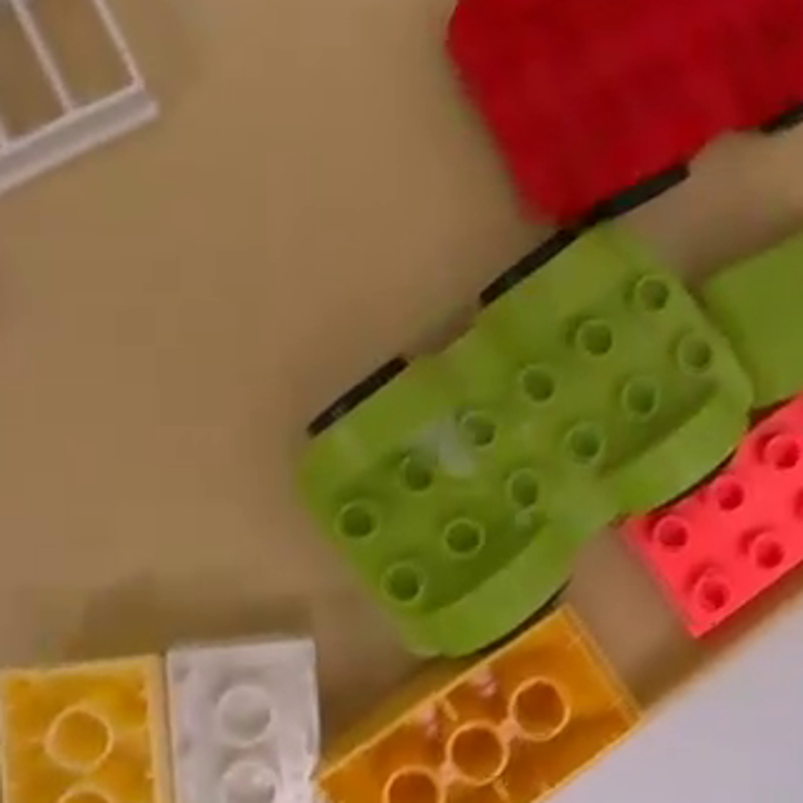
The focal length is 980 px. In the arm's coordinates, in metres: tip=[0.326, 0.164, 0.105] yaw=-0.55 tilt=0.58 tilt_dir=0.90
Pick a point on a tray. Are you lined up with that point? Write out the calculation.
Tray: pixel (158, 348)
Spot straight below the gripper: (376, 578)
Offset right in the picture ≈ -0.050 m
Offset up in the picture ≈ 0.051 m
Picture right, in the arm's axes = (cos(yaw), sin(yaw)) = (cos(-0.55), sin(-0.55)) = (0.853, -0.523)
Picture up, in the arm's axes = (-sin(yaw), cos(yaw)) = (0.523, 0.853)
Move = offset right × picture right + offset up × picture up = -0.050 × (0.853, -0.523) + 0.051 × (0.523, 0.853) = (-0.016, 0.070) m
Target = tip + move = (0.326, 0.164) + (-0.016, 0.070) = (0.310, 0.234) m
Distance to move = √((-0.016)² + 0.070²) = 0.072 m
Lined up (within 0.02 m)? 0.072 ≥ 0.02, so no
